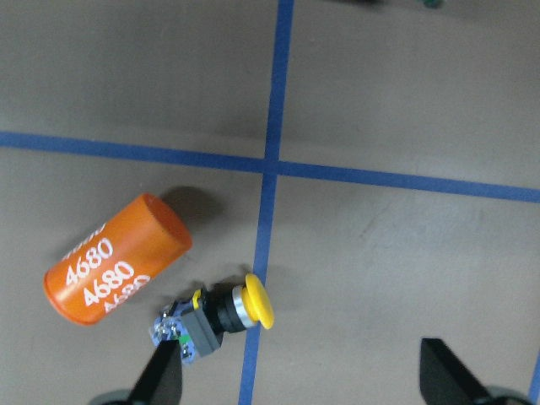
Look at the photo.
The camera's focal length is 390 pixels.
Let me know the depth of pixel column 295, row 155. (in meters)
Approximately 0.267 m.
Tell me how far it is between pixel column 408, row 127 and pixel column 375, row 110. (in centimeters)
Around 2.7 cm, point to point.
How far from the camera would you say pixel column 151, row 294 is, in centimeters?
Approximately 27.5 cm.
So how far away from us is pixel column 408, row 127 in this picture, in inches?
I'd estimate 10.7 in.
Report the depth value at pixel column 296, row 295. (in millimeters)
Approximately 284 mm.
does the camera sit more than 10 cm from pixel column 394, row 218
Yes.
